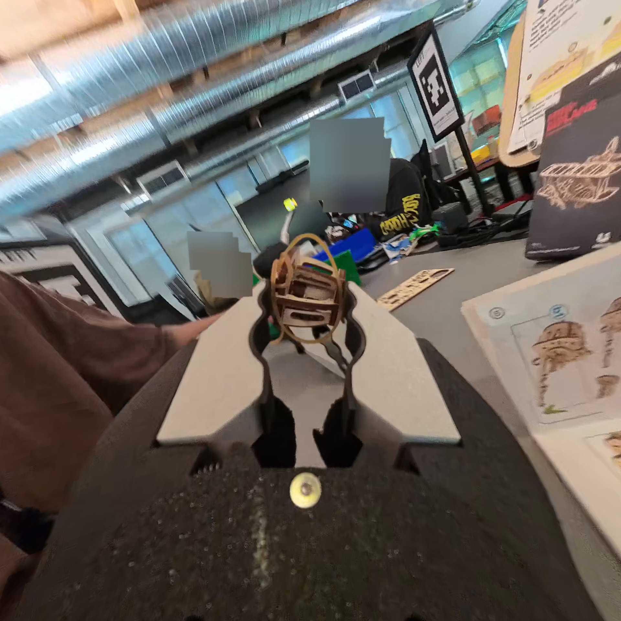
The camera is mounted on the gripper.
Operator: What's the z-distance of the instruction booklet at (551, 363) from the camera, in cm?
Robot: 14.4 centimeters
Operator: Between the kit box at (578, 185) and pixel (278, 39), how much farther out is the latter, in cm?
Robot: 331.7 centimeters
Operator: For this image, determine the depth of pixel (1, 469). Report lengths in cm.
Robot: 23.5 centimeters
